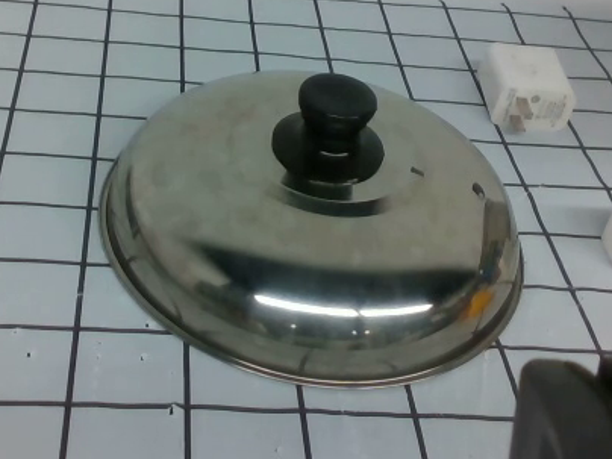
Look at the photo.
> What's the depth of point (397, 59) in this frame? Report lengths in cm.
65.0
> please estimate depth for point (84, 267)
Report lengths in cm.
44.6
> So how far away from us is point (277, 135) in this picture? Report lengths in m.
0.467
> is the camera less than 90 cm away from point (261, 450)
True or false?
true
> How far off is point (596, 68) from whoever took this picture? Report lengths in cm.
68.7
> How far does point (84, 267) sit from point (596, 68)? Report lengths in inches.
16.6
